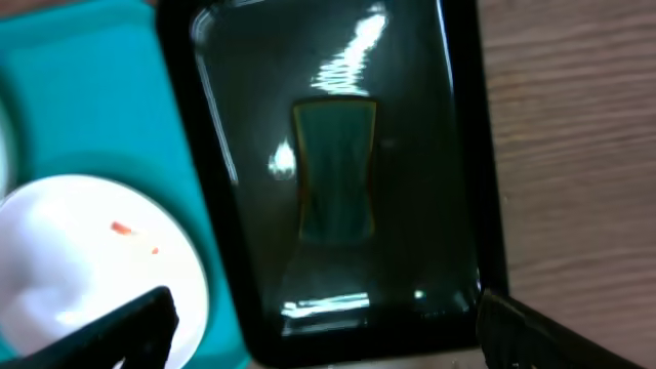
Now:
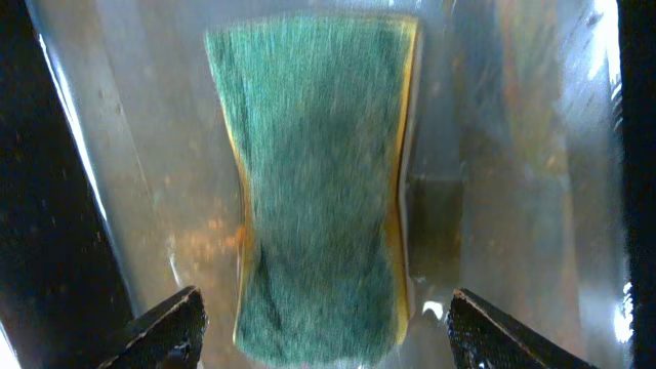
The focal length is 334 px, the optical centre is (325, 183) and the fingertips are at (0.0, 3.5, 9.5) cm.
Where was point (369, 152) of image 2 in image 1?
[358, 153]
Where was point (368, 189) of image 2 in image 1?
[358, 169]
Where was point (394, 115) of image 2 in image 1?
[368, 138]
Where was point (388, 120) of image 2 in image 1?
[366, 140]
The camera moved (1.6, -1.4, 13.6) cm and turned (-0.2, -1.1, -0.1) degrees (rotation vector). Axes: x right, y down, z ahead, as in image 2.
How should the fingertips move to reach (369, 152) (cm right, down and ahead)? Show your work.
Same point in image 1: (358, 153)
Lens distortion: small
Without the rotation = (358, 153) rotated by (0.2, 1.1, 0.1) degrees = (365, 152)
Disparity in x = 365 - 369 = -4 px, too small to triangulate
Depth by eye: about 8.5 cm
Right of the camera = (x - centre x) * depth / focal length = (369 - 325) * 8.5 / 334 = 1.1 cm
Down from the camera = (y - centre y) * depth / focal length = (152 - 183) * 8.5 / 334 = -0.8 cm
From the fingertips = (right, down, depth) - fingertips = (1.1, -0.8, 8.5) - (0.0, 3.5, 9.5) = (1.1, -4.3, -1.0) cm
Between the fingers? no
